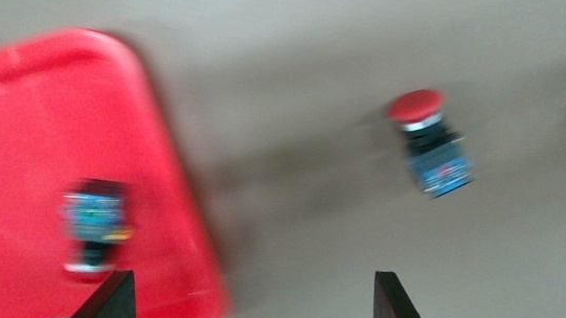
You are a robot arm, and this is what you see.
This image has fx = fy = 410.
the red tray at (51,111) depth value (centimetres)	30.8
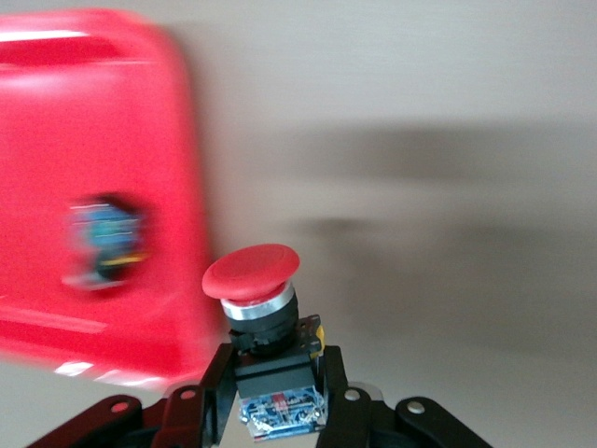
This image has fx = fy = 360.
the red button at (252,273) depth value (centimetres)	14.4
